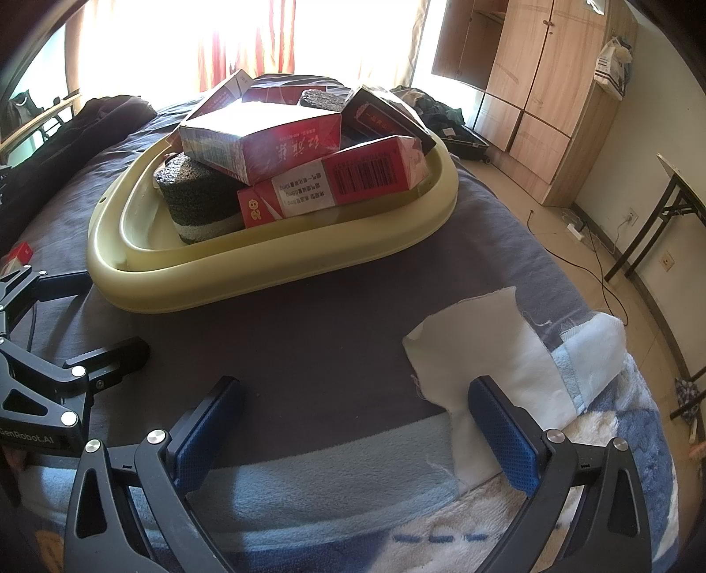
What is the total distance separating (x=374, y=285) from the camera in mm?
156

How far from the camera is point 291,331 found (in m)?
0.133

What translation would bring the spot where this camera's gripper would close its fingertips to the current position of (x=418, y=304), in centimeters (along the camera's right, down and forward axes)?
(3.3, -3.4, 2.2)

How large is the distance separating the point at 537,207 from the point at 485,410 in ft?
5.045

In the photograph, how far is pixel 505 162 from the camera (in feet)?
4.387

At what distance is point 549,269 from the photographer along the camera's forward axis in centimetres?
18.7

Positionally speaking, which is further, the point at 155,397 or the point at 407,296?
the point at 407,296

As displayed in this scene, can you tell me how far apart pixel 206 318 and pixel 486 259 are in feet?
0.613

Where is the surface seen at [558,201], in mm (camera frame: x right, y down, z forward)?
(1191, -583, 1229)

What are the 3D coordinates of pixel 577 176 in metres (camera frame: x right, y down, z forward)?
(1.289, -0.723, 1.100)

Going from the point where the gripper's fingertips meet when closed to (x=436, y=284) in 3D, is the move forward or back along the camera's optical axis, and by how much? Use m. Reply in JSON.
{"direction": "forward", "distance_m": 0.033}

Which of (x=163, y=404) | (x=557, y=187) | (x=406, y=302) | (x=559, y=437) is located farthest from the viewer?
(x=557, y=187)

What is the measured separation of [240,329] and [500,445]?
0.128 meters

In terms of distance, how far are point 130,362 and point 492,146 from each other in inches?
74.36

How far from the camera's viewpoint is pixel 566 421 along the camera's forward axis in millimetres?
109

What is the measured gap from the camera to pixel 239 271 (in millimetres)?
97

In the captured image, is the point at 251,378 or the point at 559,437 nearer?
the point at 559,437

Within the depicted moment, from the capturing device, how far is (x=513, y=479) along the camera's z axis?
0.067 m

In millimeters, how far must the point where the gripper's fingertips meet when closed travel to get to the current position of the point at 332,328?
27

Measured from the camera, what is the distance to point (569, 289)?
0.580 ft

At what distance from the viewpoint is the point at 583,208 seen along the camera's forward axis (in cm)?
123.3

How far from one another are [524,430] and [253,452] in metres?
0.103

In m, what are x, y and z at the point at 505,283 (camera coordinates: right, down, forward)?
(0.102, -0.011, 0.171)

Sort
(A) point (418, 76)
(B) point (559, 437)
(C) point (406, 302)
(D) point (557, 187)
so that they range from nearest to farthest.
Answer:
(B) point (559, 437) < (C) point (406, 302) < (D) point (557, 187) < (A) point (418, 76)

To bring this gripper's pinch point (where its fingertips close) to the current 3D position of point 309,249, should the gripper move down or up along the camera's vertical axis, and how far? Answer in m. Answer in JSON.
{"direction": "up", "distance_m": 0.056}

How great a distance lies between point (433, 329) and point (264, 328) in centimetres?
8.7

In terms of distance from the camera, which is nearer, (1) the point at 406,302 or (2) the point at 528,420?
(2) the point at 528,420
